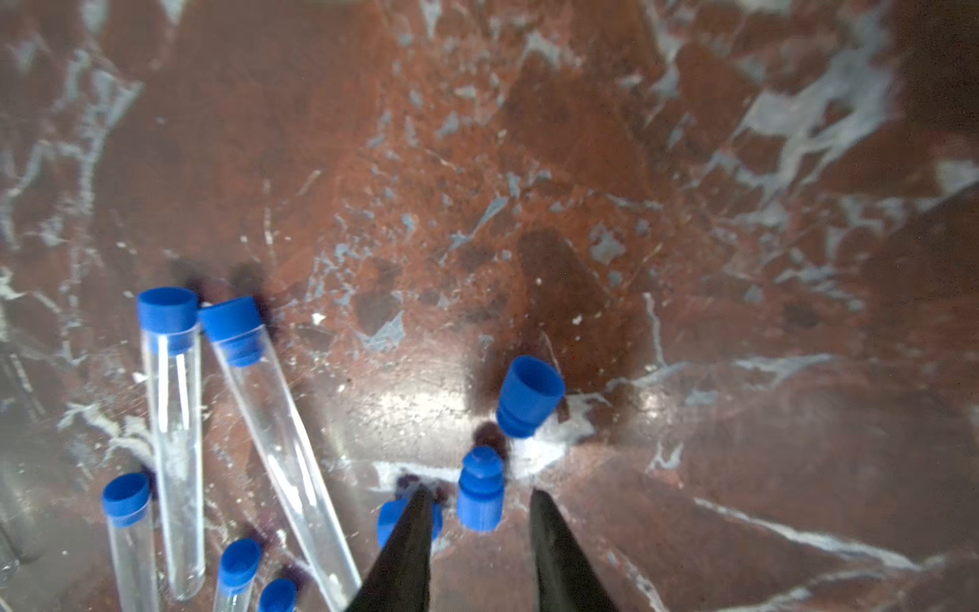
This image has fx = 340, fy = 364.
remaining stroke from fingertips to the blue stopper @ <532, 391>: 9 millimeters
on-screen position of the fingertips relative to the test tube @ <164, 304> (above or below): below
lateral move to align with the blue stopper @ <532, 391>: right: 13 millimeters
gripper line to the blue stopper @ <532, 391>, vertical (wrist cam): up: 29 millimeters
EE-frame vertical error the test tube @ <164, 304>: up: 38 millimeters
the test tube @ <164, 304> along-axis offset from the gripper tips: 40 millimeters
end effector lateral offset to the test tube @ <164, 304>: left: 105 millimeters
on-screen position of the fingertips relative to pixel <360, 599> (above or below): above
